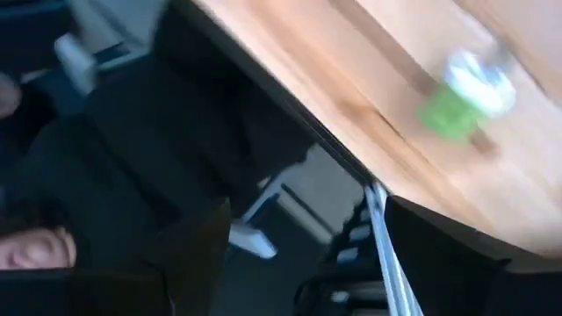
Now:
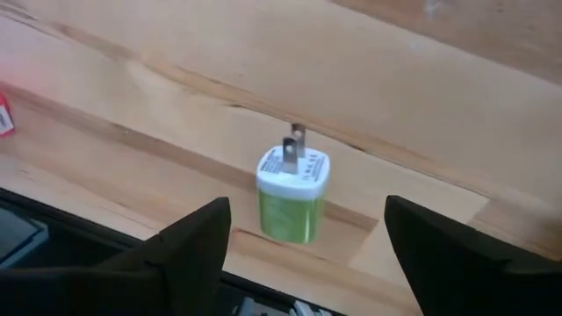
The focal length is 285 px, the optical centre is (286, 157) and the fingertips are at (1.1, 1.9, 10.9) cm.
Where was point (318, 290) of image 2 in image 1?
[403, 184]
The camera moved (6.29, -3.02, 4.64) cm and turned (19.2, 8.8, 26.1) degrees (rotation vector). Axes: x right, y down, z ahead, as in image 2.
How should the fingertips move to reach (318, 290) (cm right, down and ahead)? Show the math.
Same point in image 1: (403, 184)
Lens distortion: small
Corrected for the turn = (403, 184) rotated by (-19.2, -8.8, -26.1) degrees = (382, 232)
Disparity in x = 382 - 318 = 64 px
Pixels from centre = 382 - 286 = 96 px
Depth = (focal length × move right - pixels from centre × move ahead) / disparity = (285 × 6.29 - 96 × 4.64) / 64 = (1792.65 - 445.44) / 64 = 1347.21 / 64 = 21.1 cm
Right of the camera = (x - centre x) × depth / focal length = (318 - 286) × 21.1 / 285 = 2.4 cm
Down from the camera = (y - centre y) × depth / focal length = (290 - 157) × 21.1 / 285 = 9.8 cm
From the fingertips = (right, down, depth) - fingertips = (2.4, 9.8, 21.1) - (1.1, 1.9, 10.9) = (1.3, 7.9, 10.2) cm
Between the fingers? no
